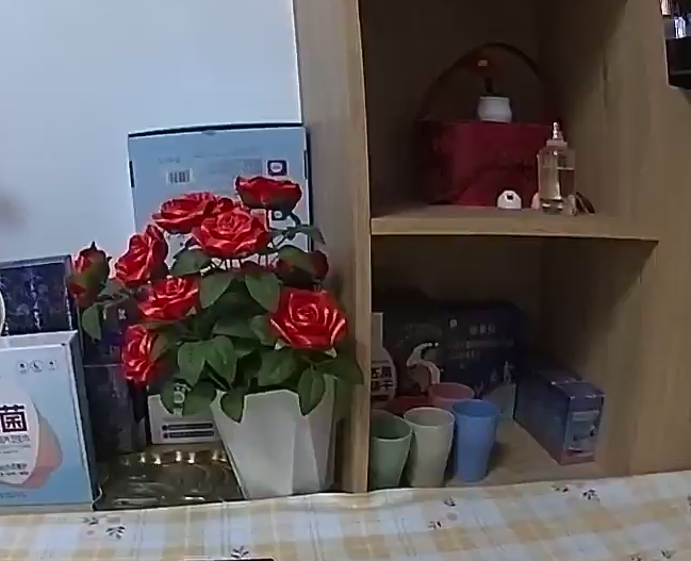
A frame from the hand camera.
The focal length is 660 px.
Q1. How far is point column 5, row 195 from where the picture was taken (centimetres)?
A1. 99.3 cm

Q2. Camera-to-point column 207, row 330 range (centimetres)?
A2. 68.3 cm

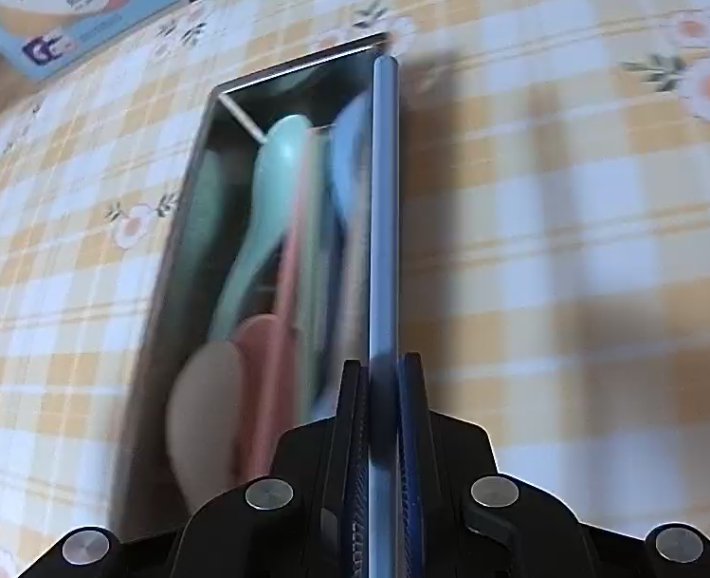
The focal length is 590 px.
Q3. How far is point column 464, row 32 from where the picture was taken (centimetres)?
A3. 26.9 cm

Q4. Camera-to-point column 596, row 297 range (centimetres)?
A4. 18.8 cm

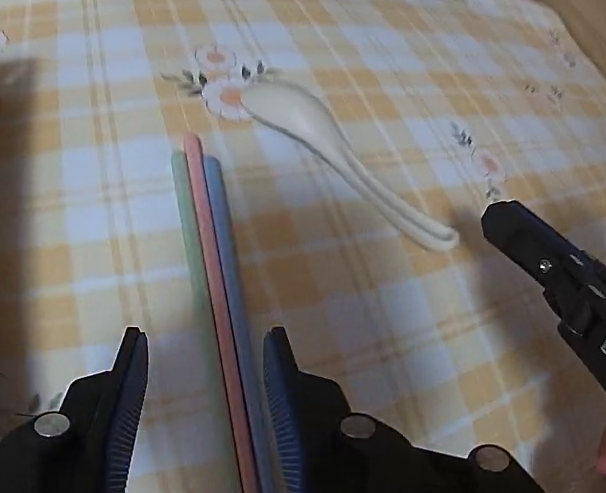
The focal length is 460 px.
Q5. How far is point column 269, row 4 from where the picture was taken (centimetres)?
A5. 32.1 cm

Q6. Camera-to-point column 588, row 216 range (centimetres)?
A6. 31.1 cm

